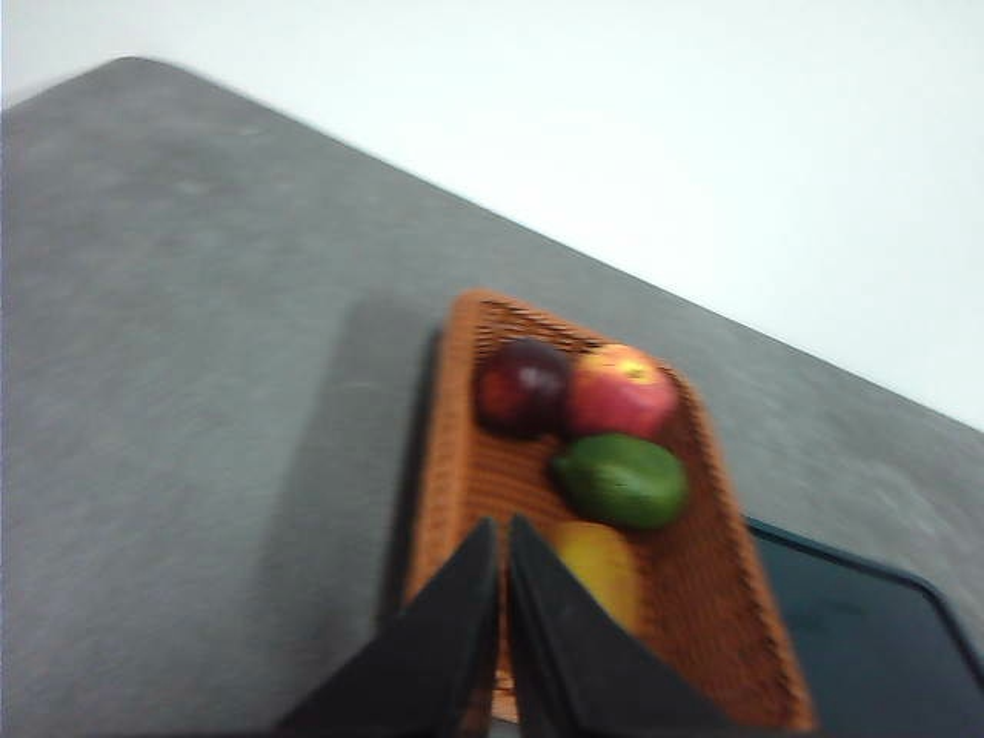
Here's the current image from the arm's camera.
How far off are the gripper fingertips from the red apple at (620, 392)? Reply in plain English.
The distance separating the red apple at (620, 392) from the fingertips is 0.326 m.
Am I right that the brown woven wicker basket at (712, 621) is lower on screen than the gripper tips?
Yes.
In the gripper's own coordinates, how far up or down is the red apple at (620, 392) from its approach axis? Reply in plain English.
The gripper's vertical error to the red apple at (620, 392), expressed in its own frame, is 0.097 m down.
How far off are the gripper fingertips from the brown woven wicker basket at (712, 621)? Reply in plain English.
The distance separating the brown woven wicker basket at (712, 621) from the fingertips is 0.293 m.
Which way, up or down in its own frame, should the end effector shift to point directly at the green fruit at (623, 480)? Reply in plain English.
For pointing at the green fruit at (623, 480), the required vertical shift in the gripper frame is down.
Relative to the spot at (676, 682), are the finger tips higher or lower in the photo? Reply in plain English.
The finger tips are higher in the photo.
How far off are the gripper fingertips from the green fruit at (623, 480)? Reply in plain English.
The distance separating the green fruit at (623, 480) from the fingertips is 0.292 m.
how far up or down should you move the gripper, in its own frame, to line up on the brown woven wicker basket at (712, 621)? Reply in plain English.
The up/down move of the end effector in its own frame that lines it up with the brown woven wicker basket at (712, 621) is 0.186 m down.
